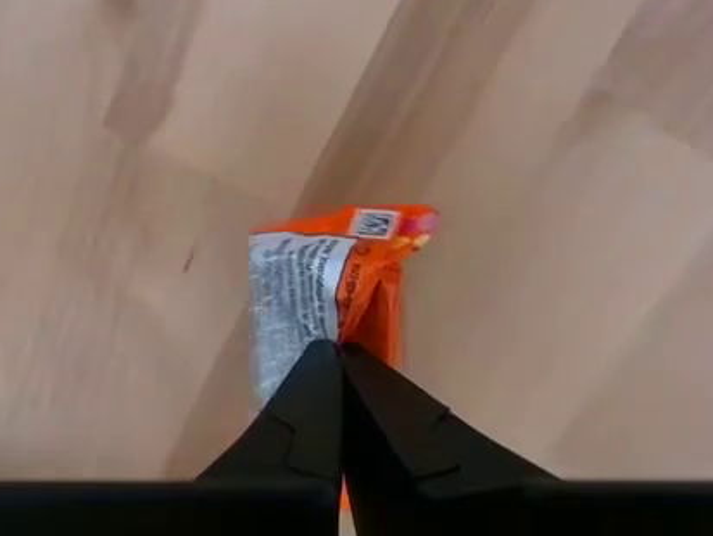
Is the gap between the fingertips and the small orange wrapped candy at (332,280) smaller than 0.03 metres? yes
